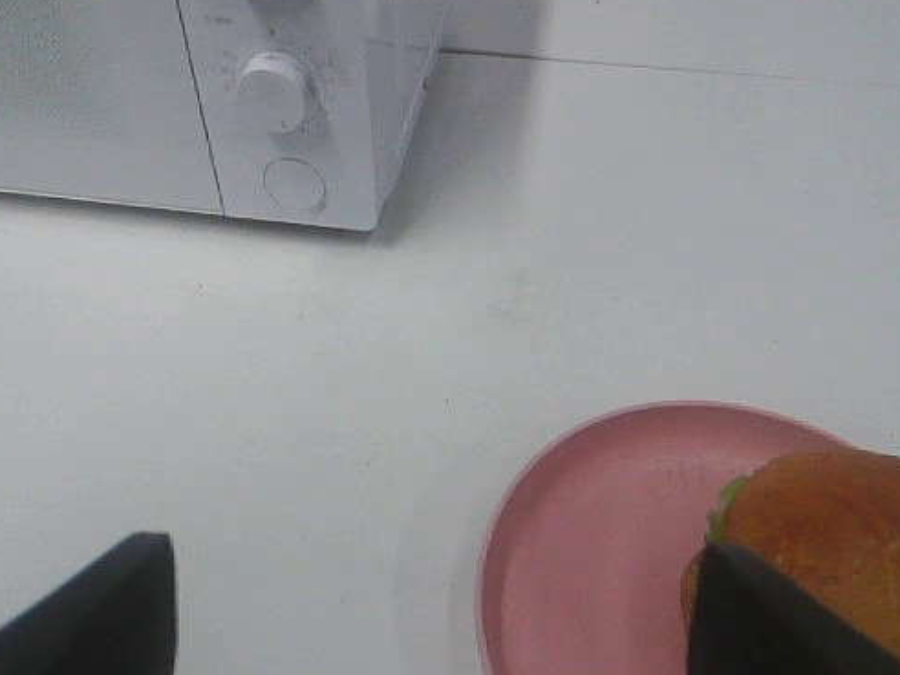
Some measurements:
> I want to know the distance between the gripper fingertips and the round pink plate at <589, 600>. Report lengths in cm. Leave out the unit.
27.4
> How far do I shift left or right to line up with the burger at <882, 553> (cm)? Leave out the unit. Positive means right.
12.9
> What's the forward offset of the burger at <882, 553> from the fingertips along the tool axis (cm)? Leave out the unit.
12.6
